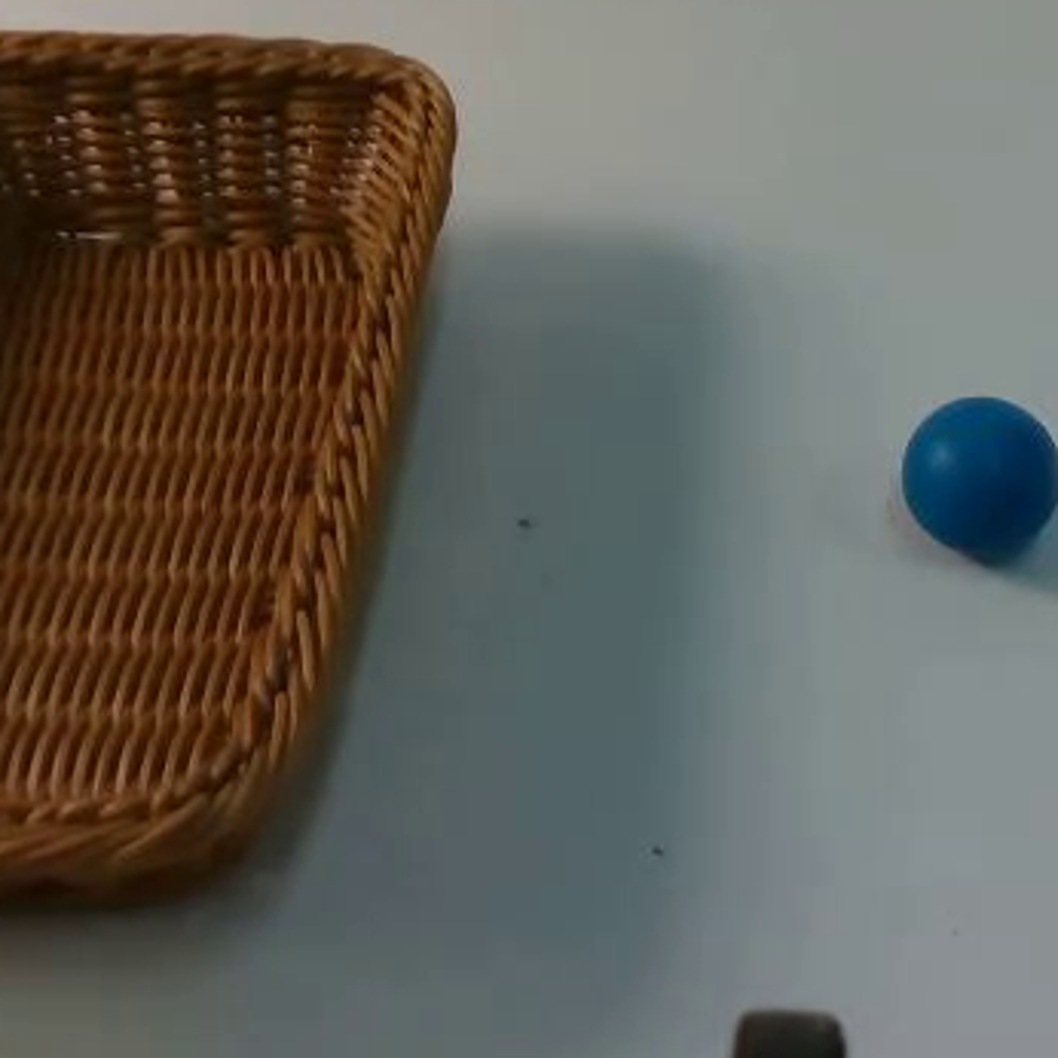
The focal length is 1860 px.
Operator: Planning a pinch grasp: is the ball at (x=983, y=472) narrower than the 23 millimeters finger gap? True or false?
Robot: False
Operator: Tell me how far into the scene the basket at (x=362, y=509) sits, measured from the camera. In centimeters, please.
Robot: 48.4 centimeters
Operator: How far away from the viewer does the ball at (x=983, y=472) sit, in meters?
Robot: 0.500 meters
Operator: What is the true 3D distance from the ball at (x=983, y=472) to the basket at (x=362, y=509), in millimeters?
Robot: 165 millimeters
